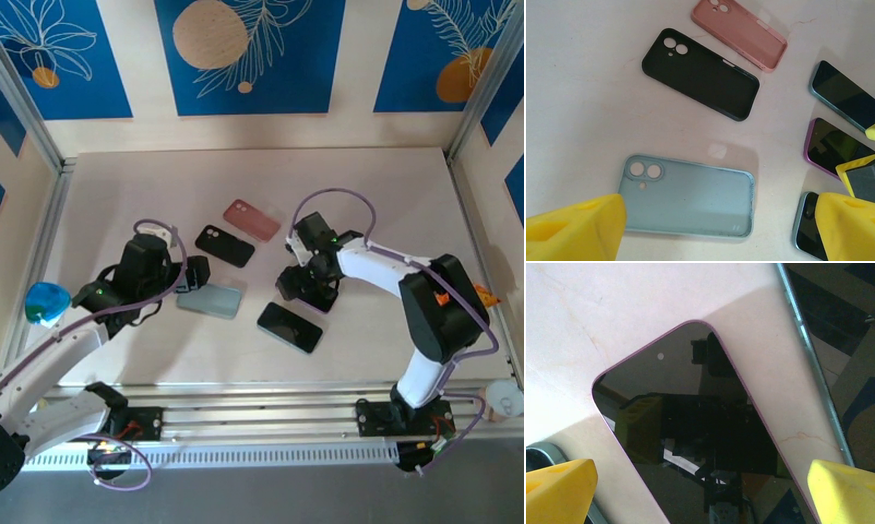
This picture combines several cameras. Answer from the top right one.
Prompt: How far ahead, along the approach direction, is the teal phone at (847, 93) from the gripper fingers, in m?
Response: About 0.293 meters, forward only.

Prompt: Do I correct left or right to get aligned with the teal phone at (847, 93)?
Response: Right, as far as I can tell.

